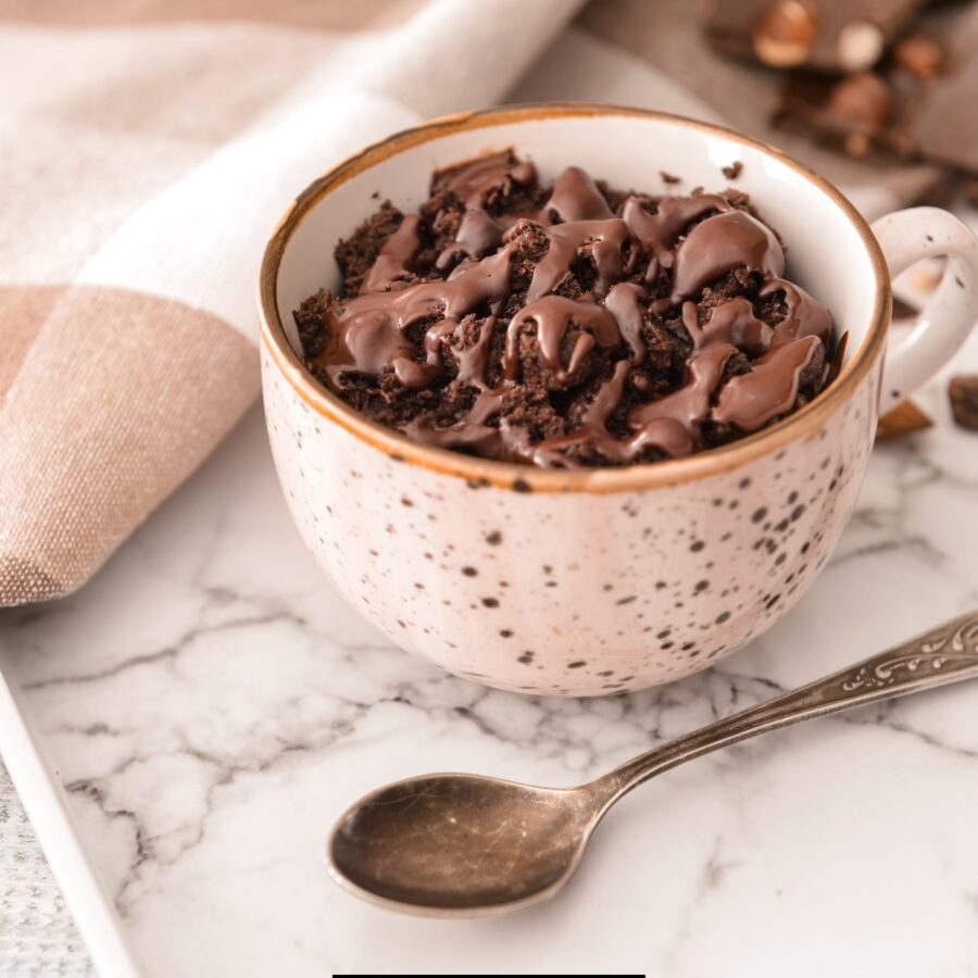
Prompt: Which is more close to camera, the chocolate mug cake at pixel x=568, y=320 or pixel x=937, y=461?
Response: The chocolate mug cake at pixel x=568, y=320

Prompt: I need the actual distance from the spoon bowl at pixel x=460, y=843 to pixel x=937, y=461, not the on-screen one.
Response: Approx. 13.0 cm

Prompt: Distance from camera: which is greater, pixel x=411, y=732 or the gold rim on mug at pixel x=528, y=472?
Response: Pixel x=411, y=732

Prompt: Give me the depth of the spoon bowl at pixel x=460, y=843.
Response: Approx. 27.3 cm

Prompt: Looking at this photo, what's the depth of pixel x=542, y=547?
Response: Approx. 25.5 cm

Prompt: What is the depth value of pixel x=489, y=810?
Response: Approx. 27.8 cm

